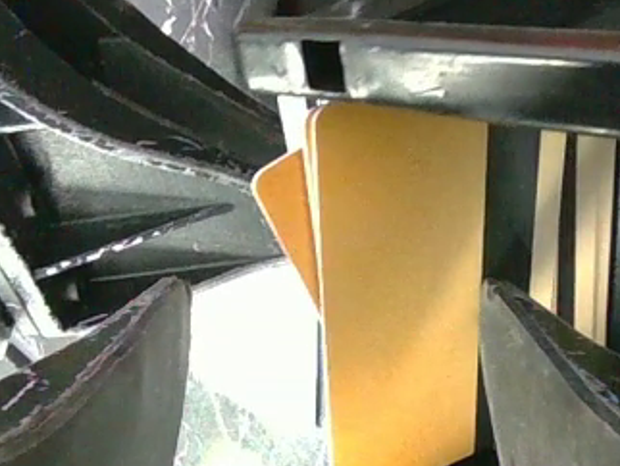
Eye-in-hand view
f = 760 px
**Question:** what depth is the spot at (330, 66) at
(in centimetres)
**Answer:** 9.8

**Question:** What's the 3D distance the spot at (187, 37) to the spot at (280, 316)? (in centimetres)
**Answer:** 10.5

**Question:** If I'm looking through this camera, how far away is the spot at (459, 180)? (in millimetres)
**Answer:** 146

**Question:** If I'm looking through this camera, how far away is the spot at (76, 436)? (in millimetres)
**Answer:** 86

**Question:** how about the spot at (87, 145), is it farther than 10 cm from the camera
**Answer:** yes

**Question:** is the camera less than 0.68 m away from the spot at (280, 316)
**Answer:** yes

